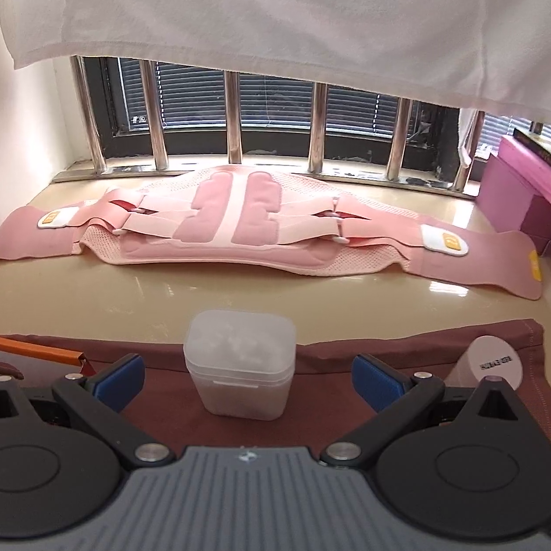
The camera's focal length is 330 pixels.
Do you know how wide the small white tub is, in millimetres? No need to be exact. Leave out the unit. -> 62
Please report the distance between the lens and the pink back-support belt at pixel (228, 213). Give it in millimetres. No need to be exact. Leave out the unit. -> 431
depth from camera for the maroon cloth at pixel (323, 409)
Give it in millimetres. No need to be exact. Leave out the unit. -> 229
